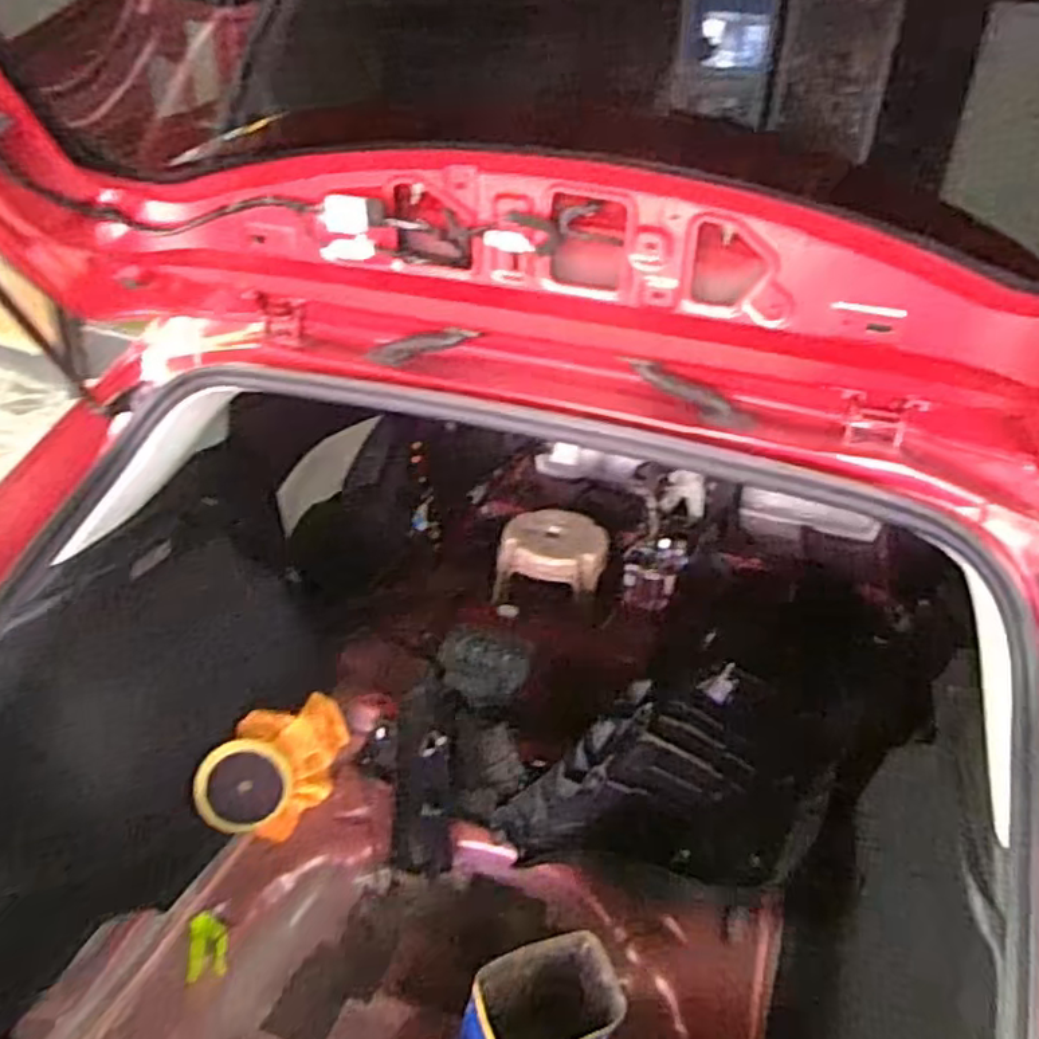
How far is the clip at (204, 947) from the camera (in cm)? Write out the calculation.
Opposite edges: (202, 910), (197, 982)
Real size: about 11.0 cm
Size in the image = sqrt((202 - 197)^2 + (982 - 910)^2) = 72 px
Focal length: about 820 px
Distance = focal length * real size / size in the image = 820 * 11.0 / 72 = 125.3 cm
